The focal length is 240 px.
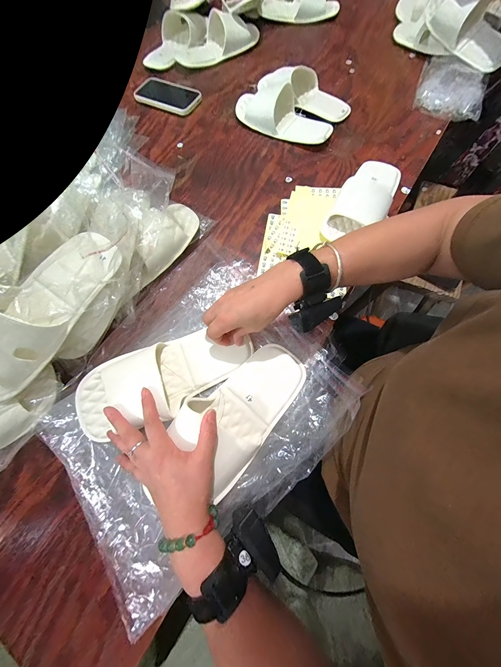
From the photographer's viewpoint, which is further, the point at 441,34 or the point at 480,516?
the point at 441,34

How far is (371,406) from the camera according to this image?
0.918 ft

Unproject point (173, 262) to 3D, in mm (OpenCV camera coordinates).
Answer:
(-139, -128, 429)

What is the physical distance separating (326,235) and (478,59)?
644 millimetres

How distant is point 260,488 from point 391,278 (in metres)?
0.323

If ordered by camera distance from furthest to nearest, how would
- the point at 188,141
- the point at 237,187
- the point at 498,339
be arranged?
the point at 188,141 > the point at 237,187 > the point at 498,339

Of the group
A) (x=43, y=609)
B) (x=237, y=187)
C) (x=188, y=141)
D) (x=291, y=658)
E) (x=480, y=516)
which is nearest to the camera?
(x=480, y=516)

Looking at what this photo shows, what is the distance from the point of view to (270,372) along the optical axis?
1.174 ft

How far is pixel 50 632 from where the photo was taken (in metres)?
0.284

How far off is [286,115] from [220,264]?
42.5cm

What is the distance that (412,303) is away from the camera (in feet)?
3.546

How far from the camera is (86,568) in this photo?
0.307m

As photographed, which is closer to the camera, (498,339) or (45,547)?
(498,339)

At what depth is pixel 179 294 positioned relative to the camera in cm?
41.3

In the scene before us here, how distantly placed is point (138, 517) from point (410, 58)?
3.844ft

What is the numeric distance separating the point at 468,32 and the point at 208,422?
1.051 m

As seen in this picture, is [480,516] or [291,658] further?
[291,658]

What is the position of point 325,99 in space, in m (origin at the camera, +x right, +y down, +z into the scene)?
(0.180, -0.560, 0.569)

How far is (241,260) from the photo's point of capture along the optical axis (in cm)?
44.1

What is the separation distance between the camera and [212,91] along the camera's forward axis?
0.614 metres

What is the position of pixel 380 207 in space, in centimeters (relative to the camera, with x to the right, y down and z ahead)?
(23.0, -22.3, 42.2)

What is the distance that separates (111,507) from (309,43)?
1.141 m

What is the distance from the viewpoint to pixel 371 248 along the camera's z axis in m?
0.285
